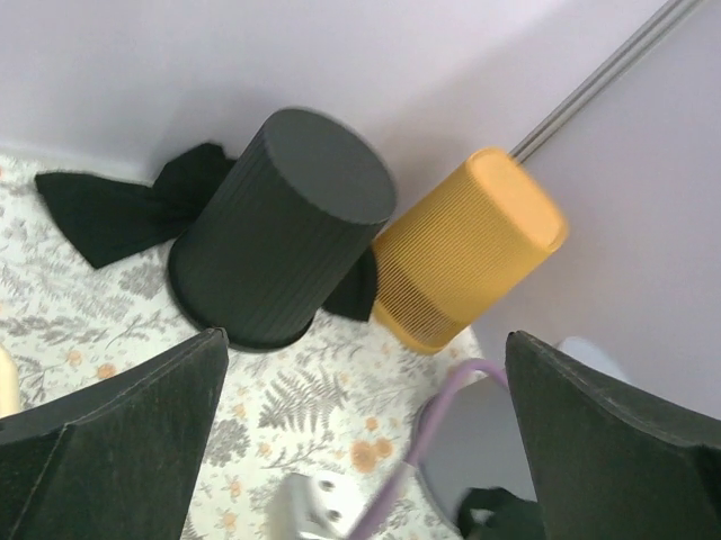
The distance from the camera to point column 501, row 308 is 105cm.
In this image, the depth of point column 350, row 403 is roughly 74cm.
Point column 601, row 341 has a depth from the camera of 88cm.
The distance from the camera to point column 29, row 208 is 63cm.
